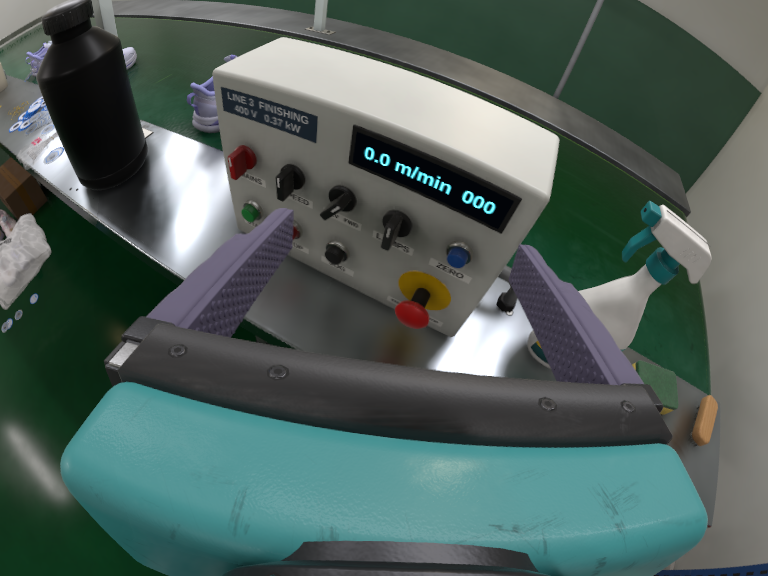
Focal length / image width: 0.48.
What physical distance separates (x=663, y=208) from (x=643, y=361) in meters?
0.302

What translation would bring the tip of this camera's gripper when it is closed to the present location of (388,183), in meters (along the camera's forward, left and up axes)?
(0.113, 0.008, 0.068)

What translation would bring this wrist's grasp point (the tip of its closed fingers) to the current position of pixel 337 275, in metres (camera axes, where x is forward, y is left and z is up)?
(0.264, 0.071, -0.008)

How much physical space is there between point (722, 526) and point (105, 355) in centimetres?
230.8

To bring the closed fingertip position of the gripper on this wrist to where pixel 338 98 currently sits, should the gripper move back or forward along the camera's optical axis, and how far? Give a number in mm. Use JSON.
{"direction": "forward", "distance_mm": 78}

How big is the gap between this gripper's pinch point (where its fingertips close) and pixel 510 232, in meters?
0.134

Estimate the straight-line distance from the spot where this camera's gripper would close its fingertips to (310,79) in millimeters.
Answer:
208

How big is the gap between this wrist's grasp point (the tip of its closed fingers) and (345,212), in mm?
183

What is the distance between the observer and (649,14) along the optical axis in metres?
1.277

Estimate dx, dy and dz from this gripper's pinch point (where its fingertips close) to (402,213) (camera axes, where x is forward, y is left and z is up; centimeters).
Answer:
(12.8, -0.5, 4.4)

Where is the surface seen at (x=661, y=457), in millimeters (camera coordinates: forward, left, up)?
(58, -60, -37)

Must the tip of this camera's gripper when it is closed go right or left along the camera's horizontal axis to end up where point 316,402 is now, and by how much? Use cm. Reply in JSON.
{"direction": "left", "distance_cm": 2.5}

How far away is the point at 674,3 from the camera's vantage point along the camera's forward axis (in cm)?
114.0

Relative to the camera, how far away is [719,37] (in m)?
1.108

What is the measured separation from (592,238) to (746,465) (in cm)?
117.8

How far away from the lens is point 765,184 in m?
1.101

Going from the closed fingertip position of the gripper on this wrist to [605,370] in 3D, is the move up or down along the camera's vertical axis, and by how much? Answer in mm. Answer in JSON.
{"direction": "down", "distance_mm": 52}

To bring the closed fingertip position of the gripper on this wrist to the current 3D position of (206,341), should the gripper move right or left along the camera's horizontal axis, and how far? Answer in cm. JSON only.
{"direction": "left", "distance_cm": 5.2}

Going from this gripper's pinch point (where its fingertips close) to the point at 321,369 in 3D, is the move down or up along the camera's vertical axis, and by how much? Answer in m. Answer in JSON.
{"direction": "down", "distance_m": 0.042}

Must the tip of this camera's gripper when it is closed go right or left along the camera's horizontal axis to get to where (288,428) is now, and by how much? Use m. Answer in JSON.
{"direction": "left", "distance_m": 0.029}
